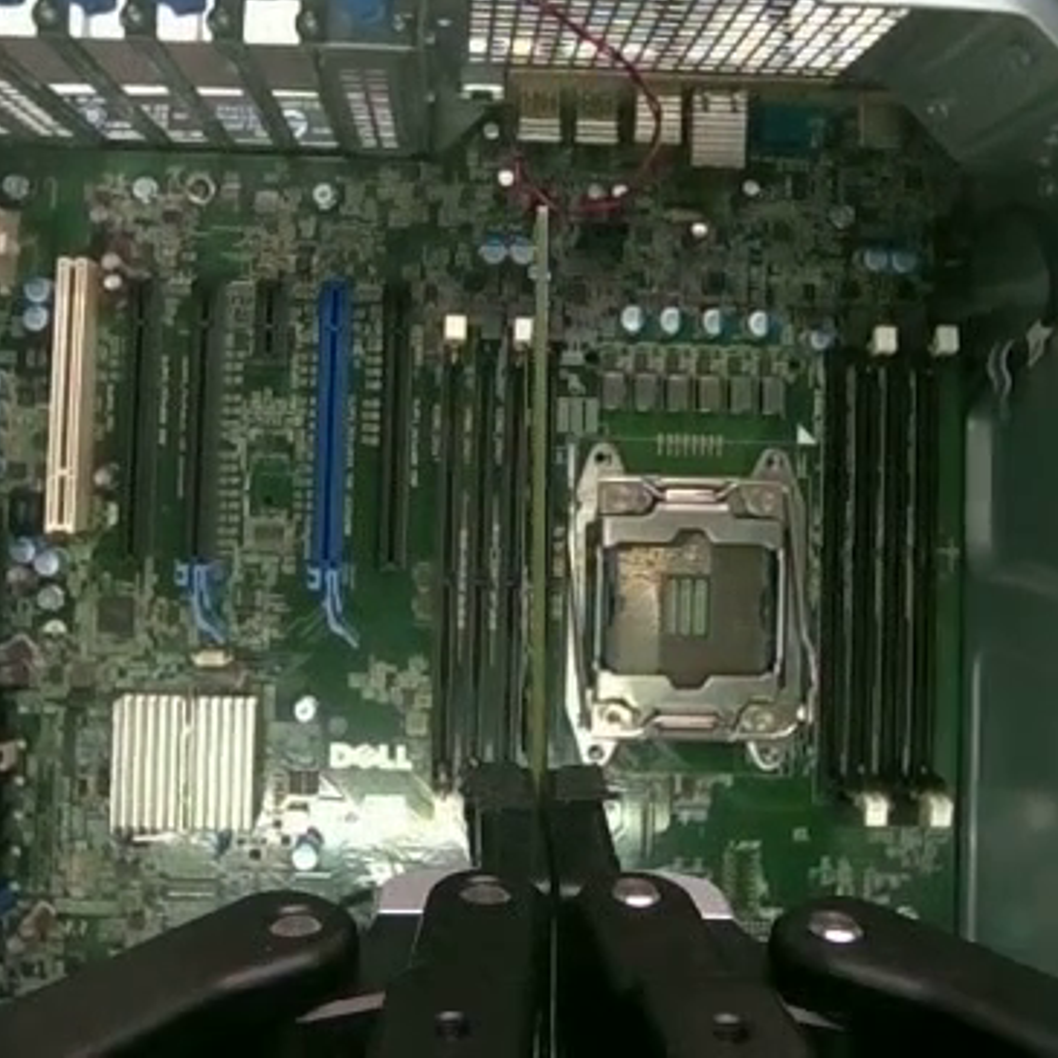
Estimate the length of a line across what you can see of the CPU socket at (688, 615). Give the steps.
True span: about 8.3 cm
Edges: (688, 476), (688, 737)
Span in the image = 737 - 476 = 261 px
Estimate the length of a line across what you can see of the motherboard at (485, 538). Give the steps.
True span: about 30.3 cm
Edges: (7, 571), (956, 507)
Span in the image = sqrt((956 - 7)^2 + (571 - 507)^2) = 951 px
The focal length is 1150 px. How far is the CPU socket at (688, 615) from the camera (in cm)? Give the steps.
Depth = focal length * true span / span in the image = 1150 * 8.3 / 261 = 36.6 cm
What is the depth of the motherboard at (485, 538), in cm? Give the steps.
Depth = focal length * true span / span in the image = 1150 * 30.3 / 951 = 36.6 cm
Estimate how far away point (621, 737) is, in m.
0.363
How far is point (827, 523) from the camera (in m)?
0.367
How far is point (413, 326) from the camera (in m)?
0.369
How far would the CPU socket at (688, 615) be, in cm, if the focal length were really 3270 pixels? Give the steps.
Depth = focal length * true span / span in the image = 3270 * 8.3 / 261 = 104.0 cm
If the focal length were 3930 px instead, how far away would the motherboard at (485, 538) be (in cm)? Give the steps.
Depth = focal length * true span / span in the image = 3930 * 30.3 / 951 = 125.2 cm
